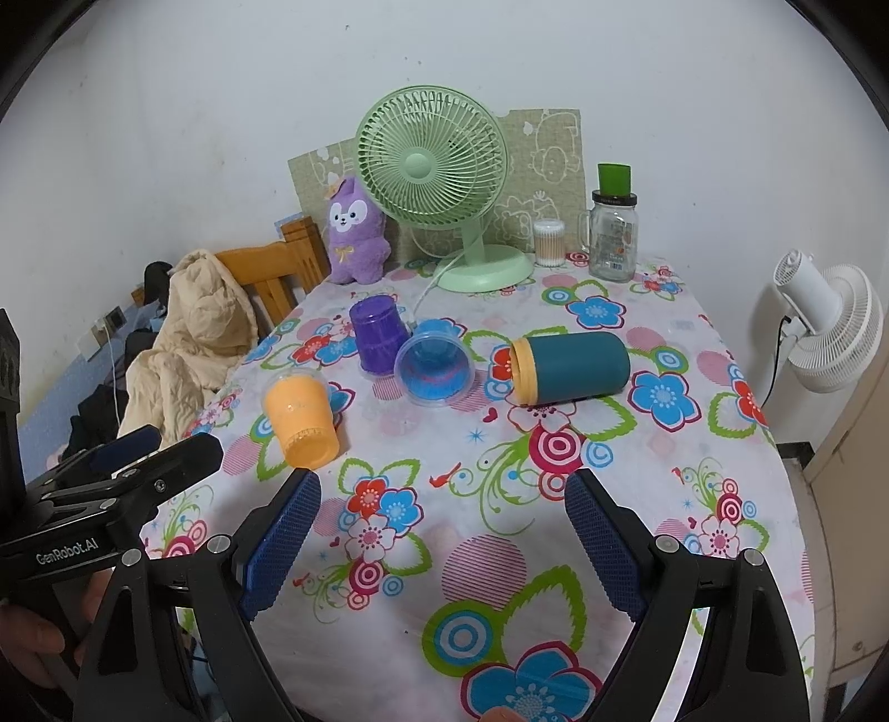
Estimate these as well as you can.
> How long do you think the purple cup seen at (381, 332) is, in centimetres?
9.2
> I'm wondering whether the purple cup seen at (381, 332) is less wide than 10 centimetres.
yes
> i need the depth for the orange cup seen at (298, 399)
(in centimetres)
29.8
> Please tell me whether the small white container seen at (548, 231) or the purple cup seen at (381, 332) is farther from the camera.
small white container
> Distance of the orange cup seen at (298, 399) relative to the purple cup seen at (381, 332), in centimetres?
11.7
